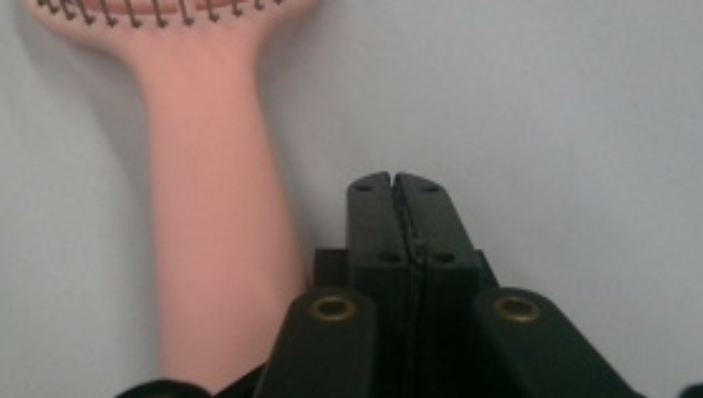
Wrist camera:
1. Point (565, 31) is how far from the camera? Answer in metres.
Roughly 0.142 metres from the viewpoint.
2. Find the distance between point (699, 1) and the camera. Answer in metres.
Its depth is about 0.152 metres.
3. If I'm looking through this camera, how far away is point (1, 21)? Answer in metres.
Point (1, 21) sits about 0.123 metres away.
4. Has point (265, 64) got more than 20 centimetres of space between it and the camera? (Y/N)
N
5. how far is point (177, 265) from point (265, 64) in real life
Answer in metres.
About 0.059 metres apart.
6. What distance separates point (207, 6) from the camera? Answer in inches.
Point (207, 6) sits about 4.4 inches away.
